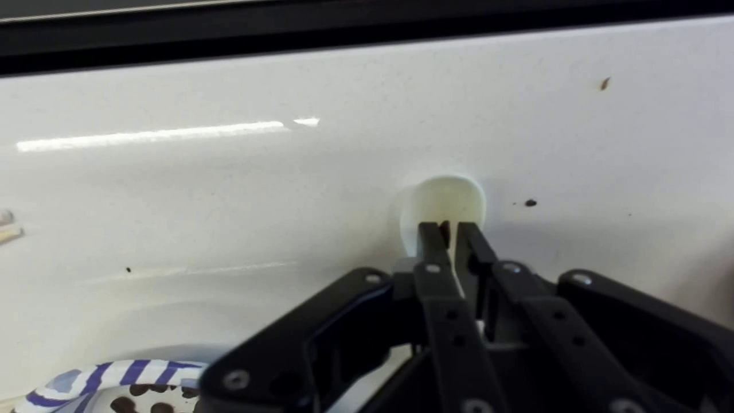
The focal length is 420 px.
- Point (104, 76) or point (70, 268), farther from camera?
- Point (70, 268) lies farther out.
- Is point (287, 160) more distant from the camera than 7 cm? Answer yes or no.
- yes
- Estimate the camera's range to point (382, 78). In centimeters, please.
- 16.4 cm.
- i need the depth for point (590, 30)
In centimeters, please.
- It's roughly 16.2 cm from the lens.
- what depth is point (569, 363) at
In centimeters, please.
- 8.1 cm from the camera.
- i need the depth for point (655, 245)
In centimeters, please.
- That's 19.7 cm.
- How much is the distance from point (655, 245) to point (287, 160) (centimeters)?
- Looks like 17.4 cm.
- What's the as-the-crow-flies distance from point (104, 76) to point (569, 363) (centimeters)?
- About 17.8 cm.
